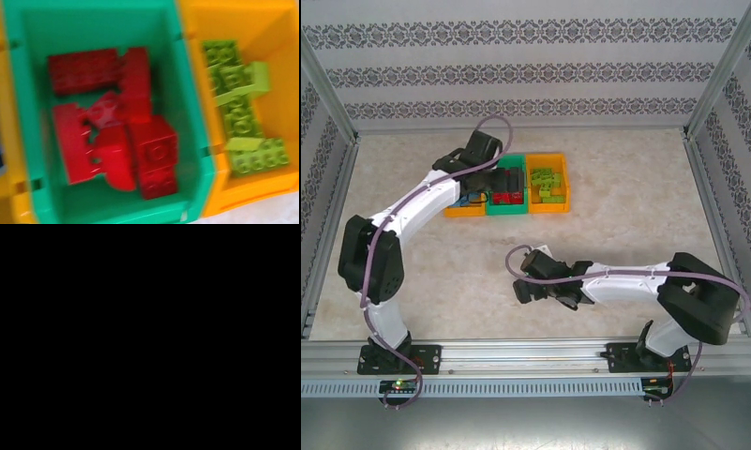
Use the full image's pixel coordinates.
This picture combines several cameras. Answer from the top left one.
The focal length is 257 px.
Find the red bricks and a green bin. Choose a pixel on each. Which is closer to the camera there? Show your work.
Red bricks: at (115, 123), depth ≈ 22.3 cm
Green bin: at (89, 16), depth ≈ 18.4 cm
Comparison: 18.4 < 22.3
Answer: green bin
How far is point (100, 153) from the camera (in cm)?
19.7
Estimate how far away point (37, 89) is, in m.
0.177
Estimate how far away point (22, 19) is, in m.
0.166
